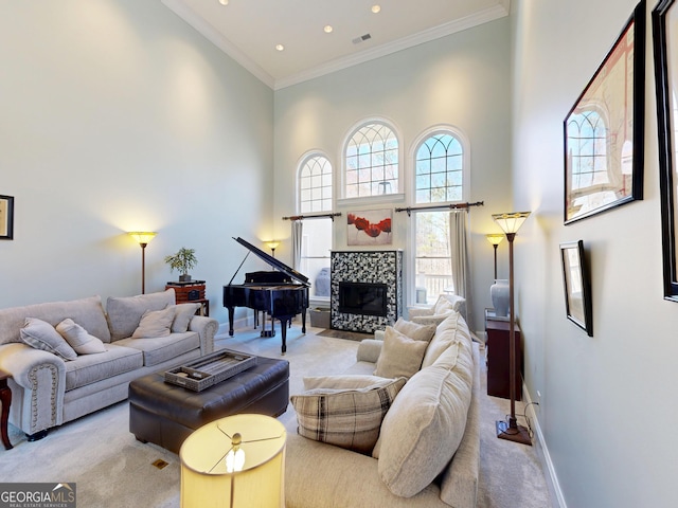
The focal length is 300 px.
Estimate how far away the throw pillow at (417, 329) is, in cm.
251.6
